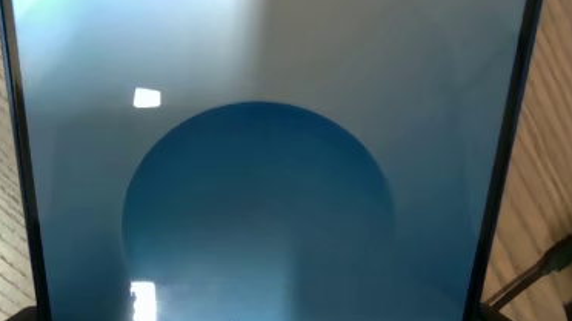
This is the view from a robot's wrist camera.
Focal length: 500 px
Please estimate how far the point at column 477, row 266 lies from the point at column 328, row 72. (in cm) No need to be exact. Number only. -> 4
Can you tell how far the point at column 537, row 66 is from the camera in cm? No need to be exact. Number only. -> 26
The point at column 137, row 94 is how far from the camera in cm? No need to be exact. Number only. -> 7
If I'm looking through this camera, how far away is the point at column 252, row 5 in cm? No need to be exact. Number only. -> 7
